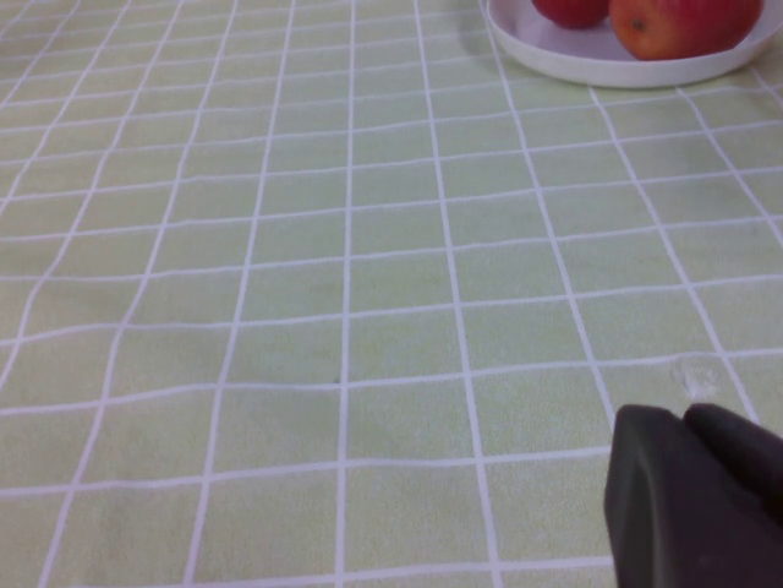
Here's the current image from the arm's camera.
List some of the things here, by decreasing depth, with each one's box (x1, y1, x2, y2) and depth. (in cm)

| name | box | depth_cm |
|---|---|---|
| white plate | [480, 0, 783, 88] | 46.1 |
| red apple | [609, 0, 763, 60] | 41.1 |

